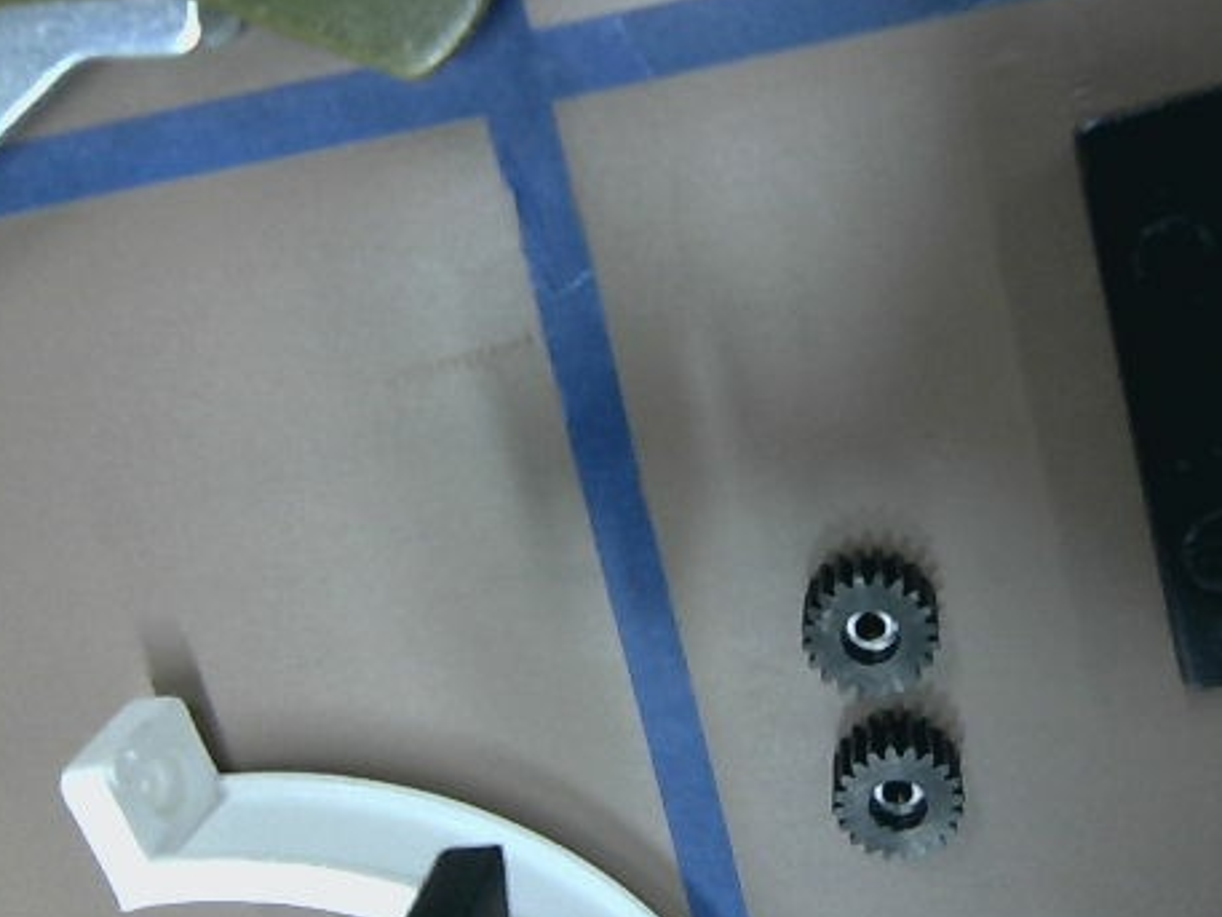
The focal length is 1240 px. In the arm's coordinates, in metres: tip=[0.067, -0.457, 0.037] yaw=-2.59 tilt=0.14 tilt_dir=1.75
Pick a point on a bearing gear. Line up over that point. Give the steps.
Bearing gear: pixel (897, 763)
Where the gripper would land: (873, 696)
Error right in the image ~ 0.004 m
Error up in the image ~ -0.009 m
Image right, in the arm's axes = (cos(yaw), sin(yaw)) = (cos(-2.59), sin(-2.59)) = (-0.852, -0.524)
Image up, in the arm's axes = (-sin(yaw), cos(yaw)) = (0.524, -0.852)
Move = error right * image right + error up * image up = 0.004 * (-0.852, -0.524) + (-0.009) * (0.524, -0.852) = (-0.008, 0.006) m
New position = tip + move = (0.067, -0.457) + (-0.008, 0.006) = (0.059, -0.451) m
Distance to move = sqrt((-0.008)**2 + 0.006**2) = 0.010 m
Lined up before moving (within 0.02 m)? 0.010 < 0.02, so yes
